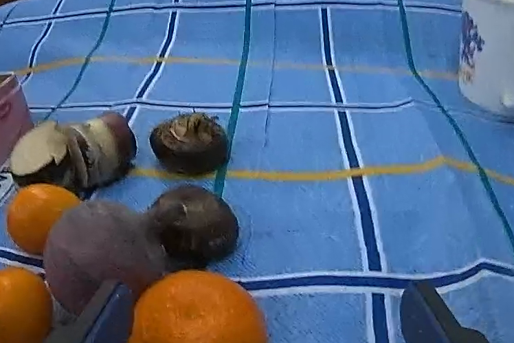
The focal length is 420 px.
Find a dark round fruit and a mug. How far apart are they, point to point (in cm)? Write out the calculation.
Dark round fruit: at (189, 145), depth ≈ 23.4 cm
Mug: at (513, 21), depth ≈ 24.6 cm
Offset across the image ≈ 23.6 cm
Depth offset = 24.6 - 23.4 = 1.2 cm
Straight-line distance = √(offset across the image² + depth offset²) = √(23.6² + 1.2²) = 23.6 cm
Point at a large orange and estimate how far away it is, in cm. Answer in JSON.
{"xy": [200, 331], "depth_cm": 12.5}
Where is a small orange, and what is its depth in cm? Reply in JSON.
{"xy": [9, 313], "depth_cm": 13.4}
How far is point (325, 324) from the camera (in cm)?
15.8
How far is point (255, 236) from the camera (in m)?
0.201
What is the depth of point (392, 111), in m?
0.288
